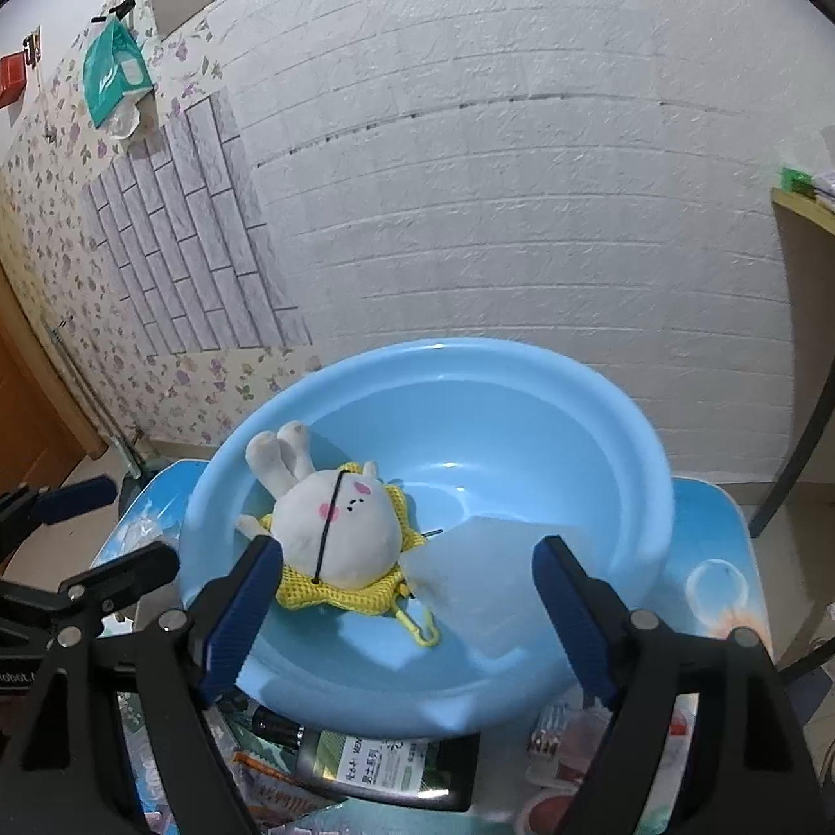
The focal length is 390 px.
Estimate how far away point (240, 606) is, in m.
0.08
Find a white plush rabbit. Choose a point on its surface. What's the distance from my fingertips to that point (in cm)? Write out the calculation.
Where the fingertips would meet: pixel (411, 541), depth: about 12.9 cm
White plush rabbit: pixel (360, 543), depth: about 21.3 cm
Ahead = object depth - fingertip depth = 21.3 - 12.9 = 8.4 cm
Right of the fingertips: about -2.8 cm
Down from the fingertips: about 2.5 cm
Straight-line distance = sqrt(ahead^2 + right^2 + down^2) = sqrt(8.4^2 + (-2.8)^2 + 2.5^2) = 9.2 cm
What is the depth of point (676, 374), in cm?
59.8
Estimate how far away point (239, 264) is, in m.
0.72
